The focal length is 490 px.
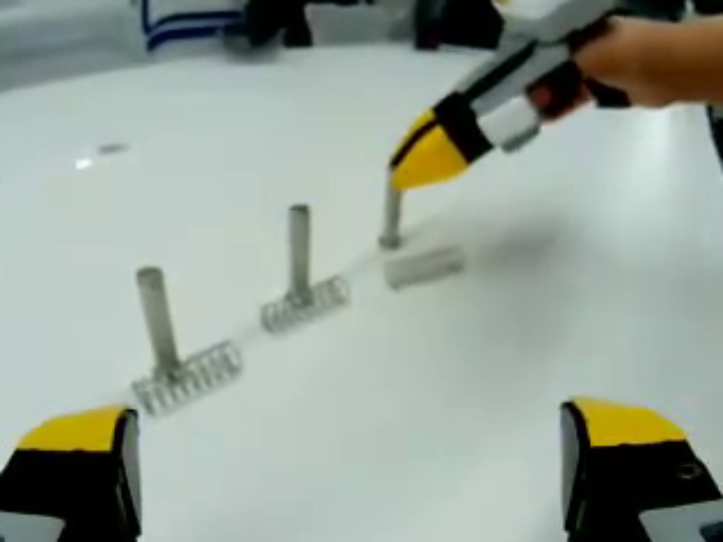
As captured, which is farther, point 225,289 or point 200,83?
point 200,83

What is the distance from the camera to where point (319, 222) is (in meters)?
0.37

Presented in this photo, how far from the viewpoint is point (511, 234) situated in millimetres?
370

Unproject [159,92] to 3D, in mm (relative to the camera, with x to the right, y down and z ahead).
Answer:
(-353, -300, 747)

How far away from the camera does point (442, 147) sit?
0.901ft

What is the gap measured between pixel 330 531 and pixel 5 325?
8.26 inches

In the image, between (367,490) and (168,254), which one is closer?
(367,490)

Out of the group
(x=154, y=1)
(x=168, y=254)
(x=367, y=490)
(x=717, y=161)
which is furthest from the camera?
(x=154, y=1)

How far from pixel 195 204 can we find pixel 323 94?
1.506 feet

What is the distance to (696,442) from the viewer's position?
188 mm

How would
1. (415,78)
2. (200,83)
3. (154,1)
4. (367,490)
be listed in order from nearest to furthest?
(367,490), (200,83), (415,78), (154,1)

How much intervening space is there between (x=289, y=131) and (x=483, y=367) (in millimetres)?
421

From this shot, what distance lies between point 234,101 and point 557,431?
653mm

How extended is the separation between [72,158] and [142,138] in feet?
0.32

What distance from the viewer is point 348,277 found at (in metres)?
0.31

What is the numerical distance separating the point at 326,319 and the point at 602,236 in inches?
9.88

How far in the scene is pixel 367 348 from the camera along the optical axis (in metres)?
0.25

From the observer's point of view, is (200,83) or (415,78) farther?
(415,78)

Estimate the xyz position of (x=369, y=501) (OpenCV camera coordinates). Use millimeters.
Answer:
(4, 90, 173)

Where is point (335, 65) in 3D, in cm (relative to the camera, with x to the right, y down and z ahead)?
(-6.0, -47.7, 105.7)

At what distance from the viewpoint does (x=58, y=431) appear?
0.09m

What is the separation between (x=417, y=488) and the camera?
0.588 ft

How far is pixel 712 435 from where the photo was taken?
0.621 ft
